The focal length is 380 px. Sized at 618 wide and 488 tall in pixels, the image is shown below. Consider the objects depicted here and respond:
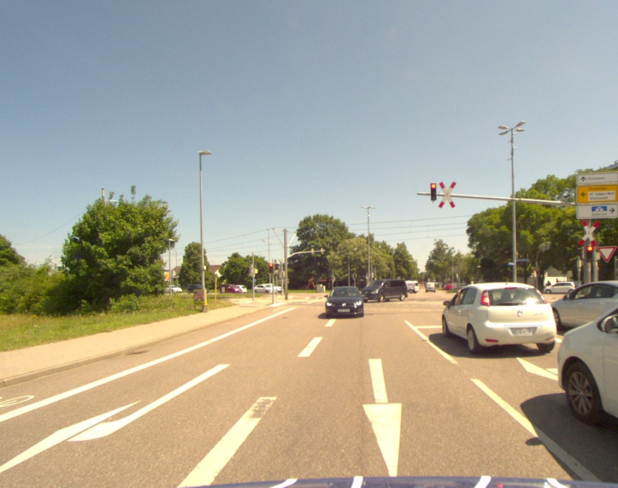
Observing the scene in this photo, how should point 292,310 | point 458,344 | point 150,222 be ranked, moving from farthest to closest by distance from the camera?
point 150,222 > point 292,310 > point 458,344

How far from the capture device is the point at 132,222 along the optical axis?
35952mm

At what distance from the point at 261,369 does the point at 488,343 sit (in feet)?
15.0

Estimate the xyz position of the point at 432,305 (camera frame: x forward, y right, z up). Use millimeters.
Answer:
(25562, 8844, -4369)

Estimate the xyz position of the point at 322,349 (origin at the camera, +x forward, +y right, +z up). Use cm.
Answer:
(953, 40, -276)

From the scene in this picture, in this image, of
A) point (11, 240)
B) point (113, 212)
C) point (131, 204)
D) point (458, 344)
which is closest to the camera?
point (458, 344)

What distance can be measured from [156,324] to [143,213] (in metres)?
24.1

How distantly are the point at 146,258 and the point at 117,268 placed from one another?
7.23ft

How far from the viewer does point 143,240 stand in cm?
3583

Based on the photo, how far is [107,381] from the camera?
756 centimetres

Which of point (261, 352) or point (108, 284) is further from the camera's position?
point (108, 284)

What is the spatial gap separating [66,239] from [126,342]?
30115 mm

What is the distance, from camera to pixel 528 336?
6617mm

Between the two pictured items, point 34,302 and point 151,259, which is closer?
point 151,259

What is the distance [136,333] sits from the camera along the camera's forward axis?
548 inches

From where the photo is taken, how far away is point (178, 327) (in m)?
15.5

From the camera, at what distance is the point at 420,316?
16939 mm

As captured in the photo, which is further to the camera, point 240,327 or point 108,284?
point 108,284

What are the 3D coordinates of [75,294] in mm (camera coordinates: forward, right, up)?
(37948, -21280, -5024)

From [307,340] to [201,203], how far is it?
12718 mm

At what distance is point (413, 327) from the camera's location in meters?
13.1

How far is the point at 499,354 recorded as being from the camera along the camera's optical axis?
7620mm

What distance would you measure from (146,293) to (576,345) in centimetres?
3507
